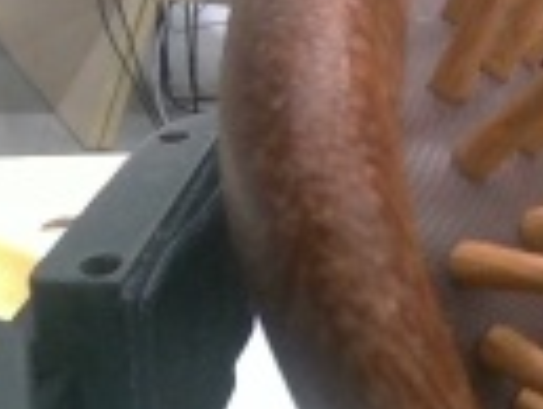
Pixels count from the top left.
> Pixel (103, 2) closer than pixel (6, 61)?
Yes.
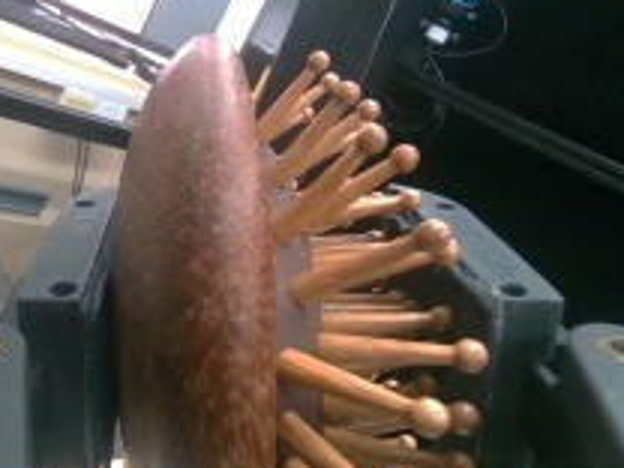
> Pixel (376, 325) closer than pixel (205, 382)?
No.
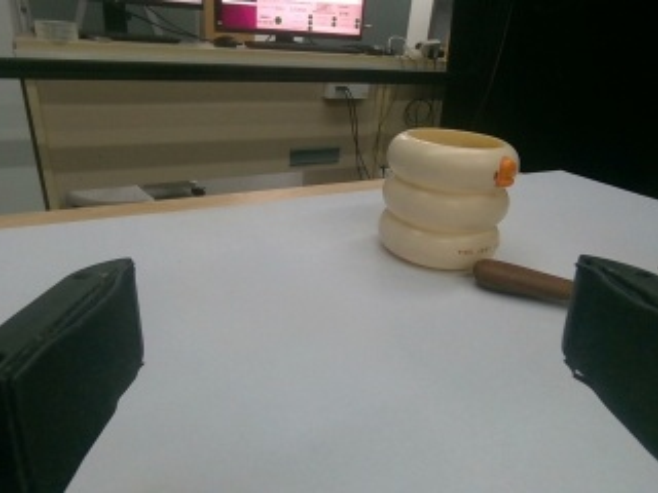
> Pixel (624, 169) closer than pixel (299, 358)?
No.
